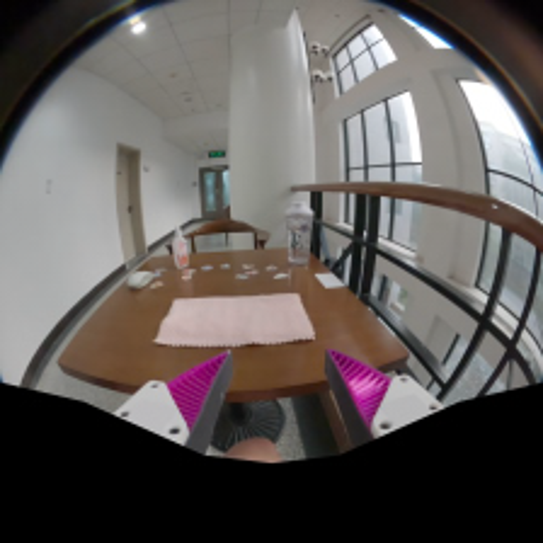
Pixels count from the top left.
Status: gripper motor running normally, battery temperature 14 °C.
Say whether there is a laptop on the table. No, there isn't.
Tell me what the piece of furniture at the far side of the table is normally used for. Sitting on
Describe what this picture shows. A two-jawed gripper with magenta pads faces a brown wooden table holding a pink cloth, bottles and small scattered pieces, beside a railing and tall windows.
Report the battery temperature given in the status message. 14 °C
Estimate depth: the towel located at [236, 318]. around 43 cm
